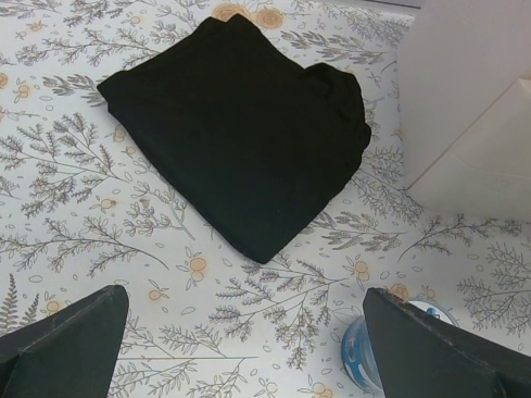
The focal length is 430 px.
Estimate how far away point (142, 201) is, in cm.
36.4
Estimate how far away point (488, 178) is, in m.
0.318
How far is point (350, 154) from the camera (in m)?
0.367
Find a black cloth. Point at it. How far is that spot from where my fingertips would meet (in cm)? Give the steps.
Where the fingertips would meet: at (244, 297), depth: about 14.9 cm
Black cloth: at (258, 137), depth: about 37.4 cm
Ahead = object depth - fingertip depth = 37.4 - 14.9 = 22.5 cm
Right of the fingertips: about 1.0 cm
Down from the fingertips: about -11.2 cm
Total distance = sqrt(ahead^2 + right^2 + down^2) = sqrt(22.5^2 + 1.0^2 + (-11.2)^2) = 25.2 cm
